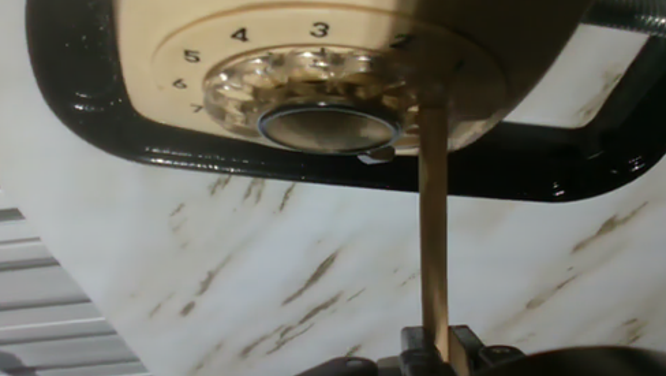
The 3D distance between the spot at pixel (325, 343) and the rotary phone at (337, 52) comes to 0.352 meters.
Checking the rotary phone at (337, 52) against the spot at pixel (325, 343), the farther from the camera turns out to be the spot at pixel (325, 343).
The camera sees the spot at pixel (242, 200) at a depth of 0.346 meters.
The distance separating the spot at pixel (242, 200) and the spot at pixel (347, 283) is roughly 0.108 meters.
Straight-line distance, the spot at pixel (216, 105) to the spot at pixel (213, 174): 0.145 meters.
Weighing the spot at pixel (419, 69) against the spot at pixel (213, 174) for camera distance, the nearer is the spot at pixel (419, 69).
